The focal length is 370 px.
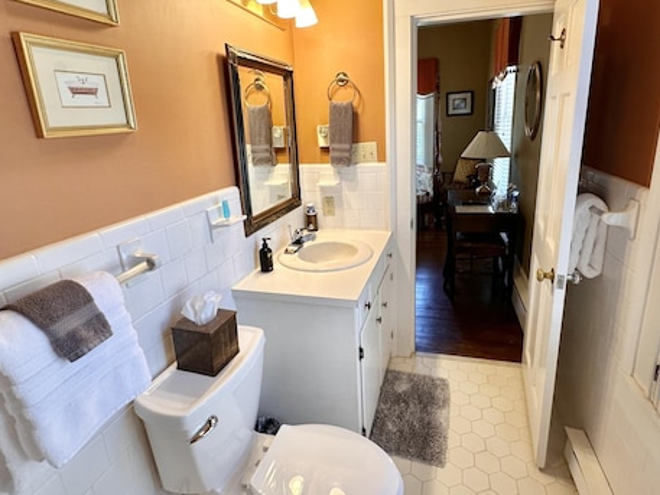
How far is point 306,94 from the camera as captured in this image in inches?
77.6

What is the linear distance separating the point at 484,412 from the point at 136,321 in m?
1.67

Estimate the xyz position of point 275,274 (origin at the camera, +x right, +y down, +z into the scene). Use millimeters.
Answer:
(-231, 108, 1619)

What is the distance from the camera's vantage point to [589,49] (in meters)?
1.02

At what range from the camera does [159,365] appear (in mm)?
1172

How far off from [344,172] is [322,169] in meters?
0.12

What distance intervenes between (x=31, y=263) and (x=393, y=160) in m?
1.58

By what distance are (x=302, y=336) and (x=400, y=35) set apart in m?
1.52

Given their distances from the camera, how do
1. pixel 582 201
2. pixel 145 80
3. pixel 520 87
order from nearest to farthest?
pixel 145 80, pixel 582 201, pixel 520 87

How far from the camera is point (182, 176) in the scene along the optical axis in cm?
121

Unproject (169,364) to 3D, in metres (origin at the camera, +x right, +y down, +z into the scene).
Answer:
(-0.49, 0.35, 1.21)

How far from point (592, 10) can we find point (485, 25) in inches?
165

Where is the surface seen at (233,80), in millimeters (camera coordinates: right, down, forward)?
(-369, -652, 1387)

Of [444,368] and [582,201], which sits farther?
[444,368]

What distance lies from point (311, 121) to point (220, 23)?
2.45 feet

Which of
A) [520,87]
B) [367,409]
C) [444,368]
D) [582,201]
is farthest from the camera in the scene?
[520,87]

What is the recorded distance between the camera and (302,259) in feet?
6.11

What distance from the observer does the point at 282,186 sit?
1876 mm

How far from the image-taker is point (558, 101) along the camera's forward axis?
138 cm

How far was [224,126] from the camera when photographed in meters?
1.40

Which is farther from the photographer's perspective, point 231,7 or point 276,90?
point 276,90

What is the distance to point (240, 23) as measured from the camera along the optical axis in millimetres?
1447

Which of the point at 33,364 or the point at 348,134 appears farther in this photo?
the point at 348,134
